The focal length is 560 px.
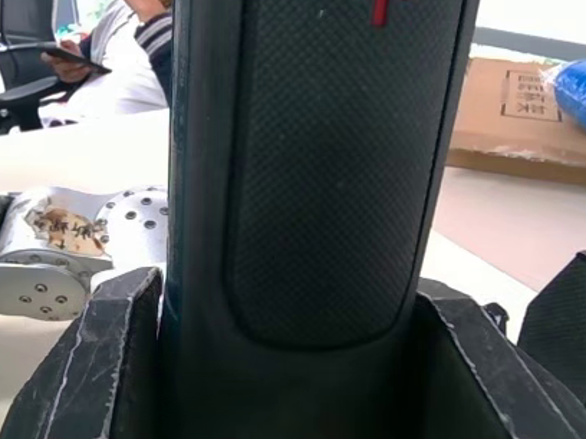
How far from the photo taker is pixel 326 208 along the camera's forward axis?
0.062 meters

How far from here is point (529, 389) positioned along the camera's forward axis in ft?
0.208

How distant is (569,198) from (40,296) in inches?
17.19

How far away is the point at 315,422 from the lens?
2.86 inches

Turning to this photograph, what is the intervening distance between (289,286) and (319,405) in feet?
0.058

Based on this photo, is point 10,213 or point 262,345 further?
point 10,213

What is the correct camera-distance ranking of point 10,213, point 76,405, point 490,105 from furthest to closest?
point 490,105, point 10,213, point 76,405

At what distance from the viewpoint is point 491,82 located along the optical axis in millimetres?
706

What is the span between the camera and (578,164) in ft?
1.687

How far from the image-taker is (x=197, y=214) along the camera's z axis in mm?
63

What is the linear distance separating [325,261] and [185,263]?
0.054 ft

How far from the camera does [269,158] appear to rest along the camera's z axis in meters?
0.060

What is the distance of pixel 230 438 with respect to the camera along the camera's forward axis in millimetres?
73

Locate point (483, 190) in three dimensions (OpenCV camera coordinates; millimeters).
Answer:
(167, -27, 517)

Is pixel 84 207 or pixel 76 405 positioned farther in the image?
pixel 84 207

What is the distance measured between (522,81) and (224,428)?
711mm

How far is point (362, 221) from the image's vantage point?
0.210ft

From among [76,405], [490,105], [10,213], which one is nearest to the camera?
[76,405]

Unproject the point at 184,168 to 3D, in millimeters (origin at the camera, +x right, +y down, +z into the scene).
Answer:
(-12, -6, 64)

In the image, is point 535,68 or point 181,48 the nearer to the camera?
point 181,48

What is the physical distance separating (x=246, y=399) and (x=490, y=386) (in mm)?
28

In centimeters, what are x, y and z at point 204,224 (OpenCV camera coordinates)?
(-1.0, 0.0, 6.3)

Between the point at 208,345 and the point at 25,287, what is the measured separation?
20.7 cm
